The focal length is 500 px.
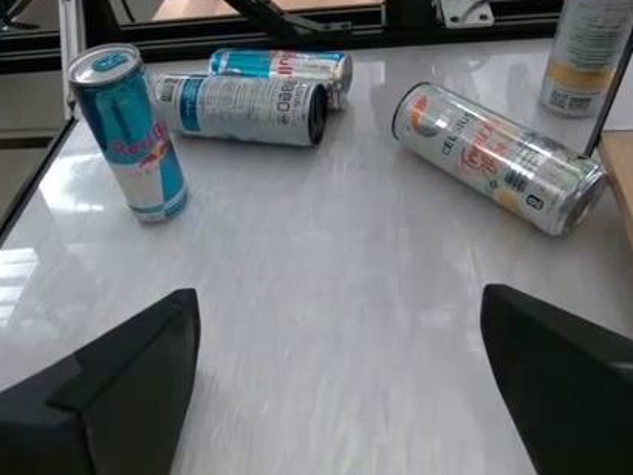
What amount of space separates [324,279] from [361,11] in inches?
14.62

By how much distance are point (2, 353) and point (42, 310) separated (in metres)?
0.04

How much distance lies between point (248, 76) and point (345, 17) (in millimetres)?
211

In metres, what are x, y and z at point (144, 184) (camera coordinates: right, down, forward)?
(-0.133, -0.041, 0.382)

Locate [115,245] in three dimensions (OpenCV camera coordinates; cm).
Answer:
(-16.6, 0.6, 40.6)

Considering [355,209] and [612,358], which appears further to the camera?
[355,209]

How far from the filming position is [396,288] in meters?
0.35

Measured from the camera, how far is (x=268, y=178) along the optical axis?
1.441ft

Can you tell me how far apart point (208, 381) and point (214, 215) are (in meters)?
0.15

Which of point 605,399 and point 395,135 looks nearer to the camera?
point 605,399

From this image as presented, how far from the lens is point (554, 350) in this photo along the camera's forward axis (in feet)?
0.27

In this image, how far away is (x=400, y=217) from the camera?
0.40 m

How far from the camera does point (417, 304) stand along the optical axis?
0.34 m

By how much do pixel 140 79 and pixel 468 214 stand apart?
0.849 feet

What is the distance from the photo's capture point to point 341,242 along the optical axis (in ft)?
1.26

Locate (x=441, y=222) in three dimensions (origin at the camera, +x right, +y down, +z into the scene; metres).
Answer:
(0.095, -0.012, 0.388)

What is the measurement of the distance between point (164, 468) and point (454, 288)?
11.38 inches

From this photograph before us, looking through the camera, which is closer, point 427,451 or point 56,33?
point 427,451

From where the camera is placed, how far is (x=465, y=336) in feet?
1.06

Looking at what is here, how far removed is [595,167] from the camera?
0.34 meters

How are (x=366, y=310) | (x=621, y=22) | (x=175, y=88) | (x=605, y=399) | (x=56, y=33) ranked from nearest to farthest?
1. (x=605, y=399)
2. (x=366, y=310)
3. (x=621, y=22)
4. (x=175, y=88)
5. (x=56, y=33)

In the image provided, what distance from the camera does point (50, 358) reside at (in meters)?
0.34

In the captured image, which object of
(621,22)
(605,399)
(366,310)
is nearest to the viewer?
(605,399)
